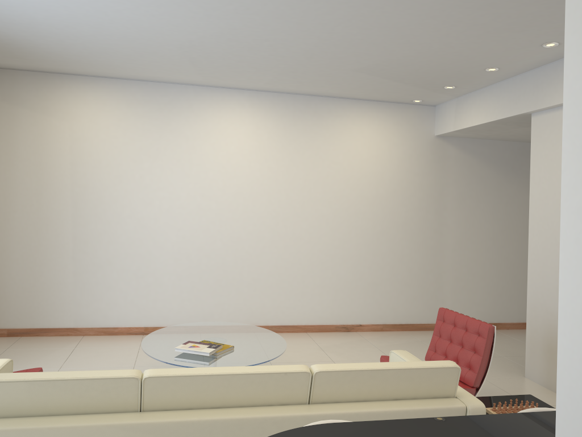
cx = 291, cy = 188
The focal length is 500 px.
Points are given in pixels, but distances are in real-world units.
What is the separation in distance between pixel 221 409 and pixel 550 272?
3905mm

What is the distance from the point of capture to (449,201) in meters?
7.22

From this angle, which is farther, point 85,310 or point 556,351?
point 85,310

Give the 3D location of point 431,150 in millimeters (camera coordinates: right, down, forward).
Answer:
(2008, -545, 7182)

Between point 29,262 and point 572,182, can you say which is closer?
point 572,182

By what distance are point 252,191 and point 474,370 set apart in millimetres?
3587

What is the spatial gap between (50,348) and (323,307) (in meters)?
3.34

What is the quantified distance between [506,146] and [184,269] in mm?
4935

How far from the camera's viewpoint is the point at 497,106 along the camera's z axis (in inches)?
227

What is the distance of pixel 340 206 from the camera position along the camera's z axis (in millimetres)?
6873

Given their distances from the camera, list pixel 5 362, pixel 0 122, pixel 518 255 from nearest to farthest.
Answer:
pixel 5 362
pixel 0 122
pixel 518 255

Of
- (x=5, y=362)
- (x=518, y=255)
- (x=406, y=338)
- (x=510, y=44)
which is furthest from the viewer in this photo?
(x=518, y=255)

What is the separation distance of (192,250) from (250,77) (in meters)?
2.29

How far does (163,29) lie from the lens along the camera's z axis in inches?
175

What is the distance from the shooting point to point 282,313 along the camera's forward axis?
21.9 feet

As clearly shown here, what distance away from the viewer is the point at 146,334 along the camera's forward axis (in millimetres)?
6291

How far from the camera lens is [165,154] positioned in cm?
640

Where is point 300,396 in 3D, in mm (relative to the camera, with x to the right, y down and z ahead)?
(48, 993, 2410)

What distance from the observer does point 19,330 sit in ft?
19.6

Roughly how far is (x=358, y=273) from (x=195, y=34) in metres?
3.92

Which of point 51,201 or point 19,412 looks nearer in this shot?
point 19,412

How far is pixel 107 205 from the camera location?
6240 mm

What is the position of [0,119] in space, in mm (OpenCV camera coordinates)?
(-3463, -822, 6005)
